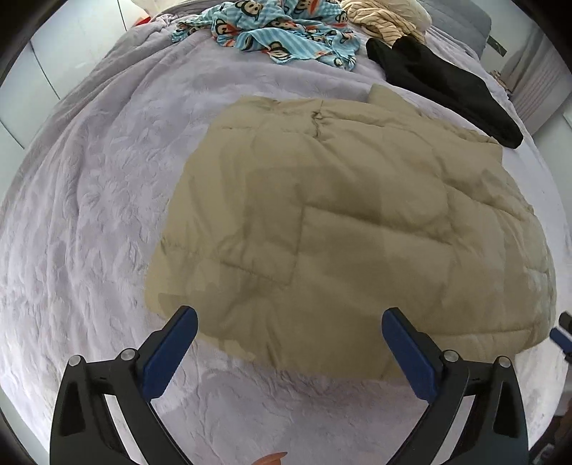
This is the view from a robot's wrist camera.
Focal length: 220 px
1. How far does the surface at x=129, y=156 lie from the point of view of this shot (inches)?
approximately 8.6 inches
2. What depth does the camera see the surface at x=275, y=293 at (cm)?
approximately 14.2 centimetres
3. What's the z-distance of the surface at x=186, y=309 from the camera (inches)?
approximately 3.8 inches
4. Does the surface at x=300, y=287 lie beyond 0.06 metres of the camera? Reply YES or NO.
YES
